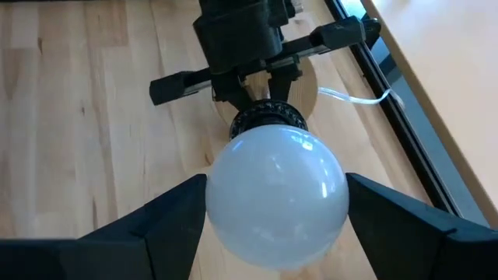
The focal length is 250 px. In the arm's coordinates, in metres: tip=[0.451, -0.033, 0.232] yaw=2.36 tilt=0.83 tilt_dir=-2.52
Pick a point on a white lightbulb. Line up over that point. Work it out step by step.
White lightbulb: at (277, 197)
Going straight down, the gripper lands at: (278, 184)
Error right in the picture ≈ -0.006 m
Error up in the picture ≈ -0.010 m
Picture right, in the arm's axes = (cos(yaw), sin(yaw)) = (cos(2.36), sin(2.36)) = (-0.710, 0.704)
Picture up, in the arm's axes = (-sin(yaw), cos(yaw)) = (-0.704, -0.710)
Move = error right × picture right + error up × picture up = -0.006 × (-0.710, 0.704) + (-0.010) × (-0.704, -0.710) = (0.011, 0.003) m
New position = tip + move = (0.451, -0.033) + (0.011, 0.003) = (0.462, -0.030) m
Distance to move = √(0.011² + 0.003²) = 0.011 m
Lined up before moving (within 0.02 m)? 0.011 < 0.02, so yes
